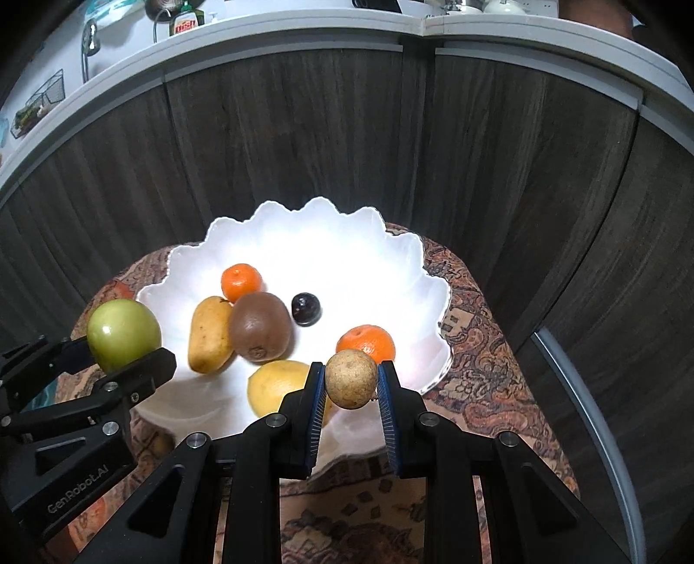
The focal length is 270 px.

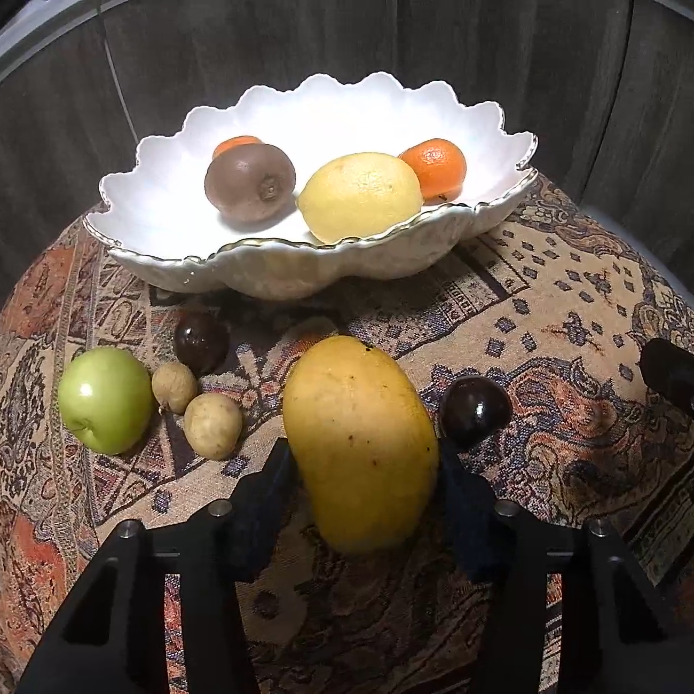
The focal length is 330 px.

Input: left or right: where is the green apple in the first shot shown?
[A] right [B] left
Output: B
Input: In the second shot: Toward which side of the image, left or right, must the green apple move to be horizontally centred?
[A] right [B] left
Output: A
